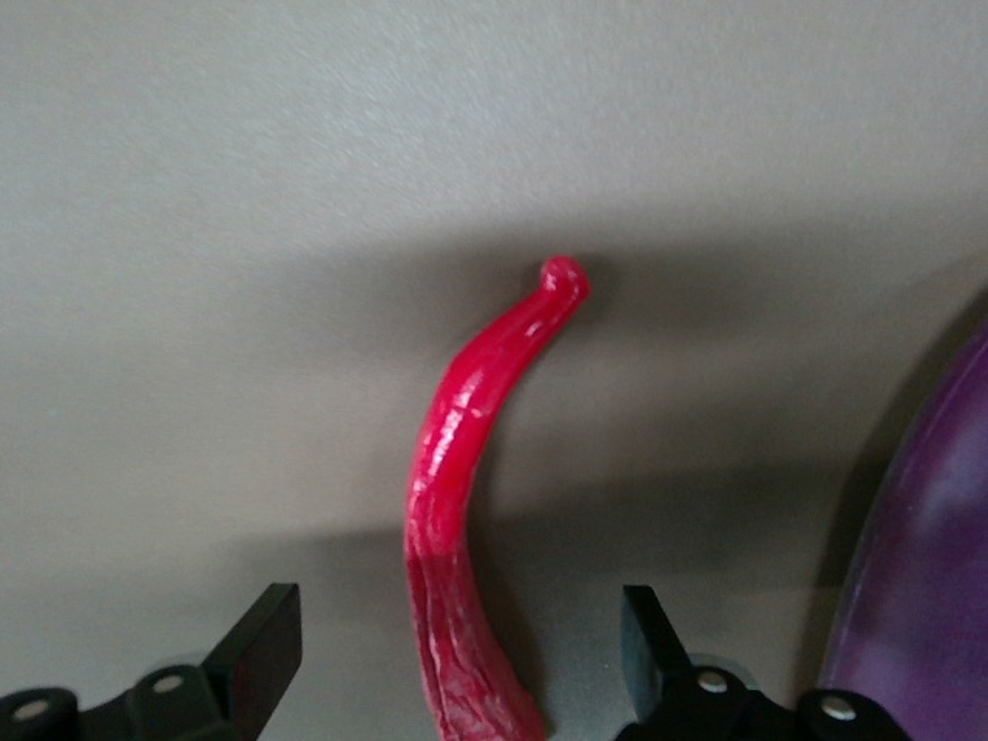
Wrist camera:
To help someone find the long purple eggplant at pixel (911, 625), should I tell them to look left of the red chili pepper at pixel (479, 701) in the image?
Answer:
no
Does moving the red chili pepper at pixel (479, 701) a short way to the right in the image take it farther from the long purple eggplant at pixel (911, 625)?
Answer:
no
